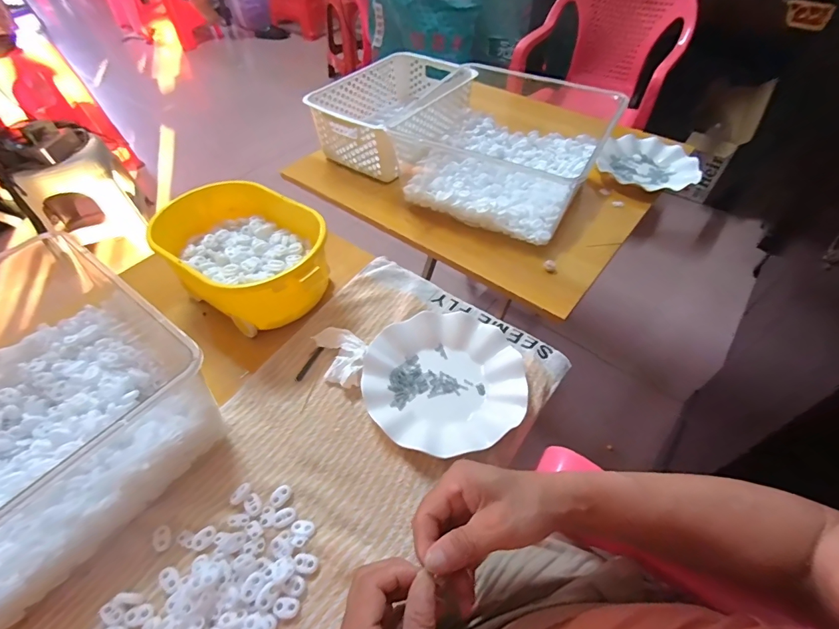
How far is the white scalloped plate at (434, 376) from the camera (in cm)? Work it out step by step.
Endpoints: (360, 387), (528, 387)
Actual size: about 19.5 cm
Size in pixels = 528 - 360 = 168 px
Focal length: about 410 px
Distance = focal length * actual size / size in pixels = 410 * 19.5 / 168 = 47.6 cm
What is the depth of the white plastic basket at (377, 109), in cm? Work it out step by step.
Endpoints: (419, 54), (335, 162)
Actual size: about 27.2 cm
Size in pixels = sqrt((419 - 335)^2 + (162 - 54)^2) = 137 px
Distance = focal length * actual size / size in pixels = 410 * 27.2 / 137 = 81.4 cm
